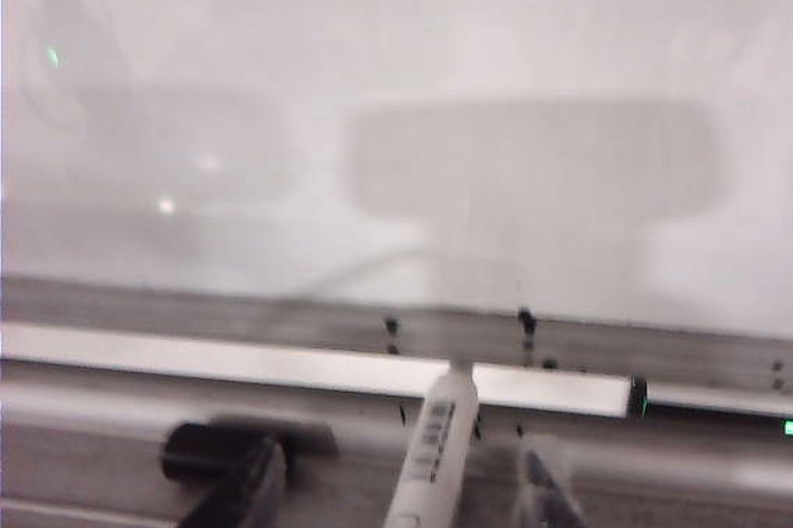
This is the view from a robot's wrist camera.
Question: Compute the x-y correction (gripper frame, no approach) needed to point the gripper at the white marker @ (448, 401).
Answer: 6 mm to the right, 51 mm down.

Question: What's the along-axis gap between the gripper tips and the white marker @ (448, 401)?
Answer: Roughly 57 mm.

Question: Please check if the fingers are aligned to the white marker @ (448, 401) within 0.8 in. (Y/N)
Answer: N.

